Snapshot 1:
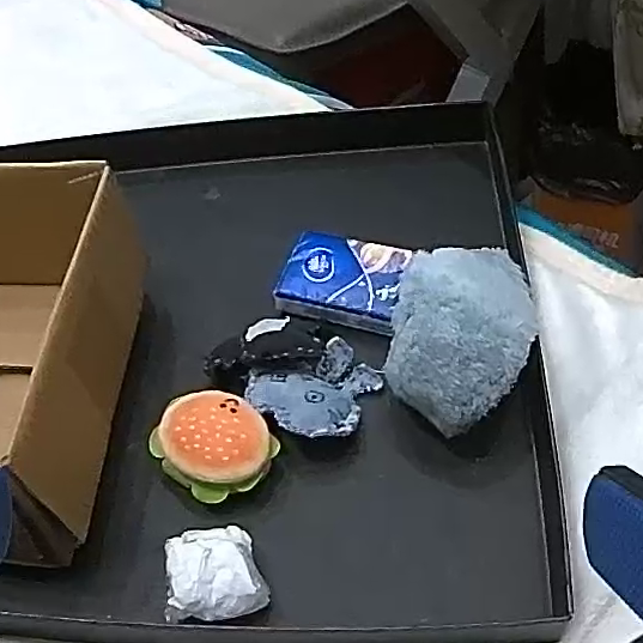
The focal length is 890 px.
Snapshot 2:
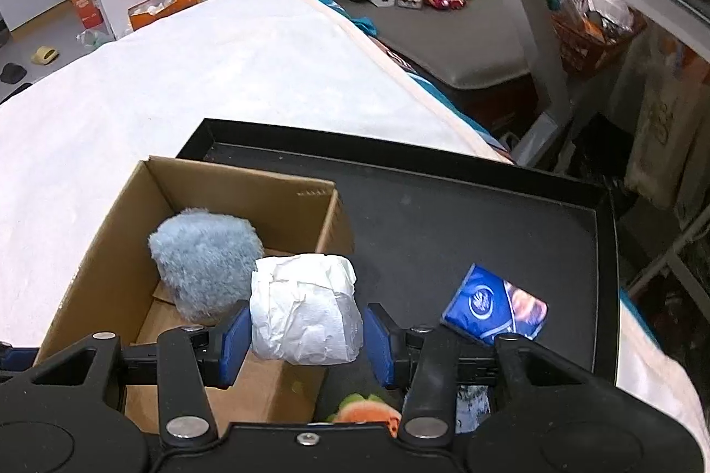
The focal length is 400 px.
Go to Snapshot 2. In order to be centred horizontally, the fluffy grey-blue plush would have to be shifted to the right.
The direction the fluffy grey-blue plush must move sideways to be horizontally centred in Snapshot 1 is left.
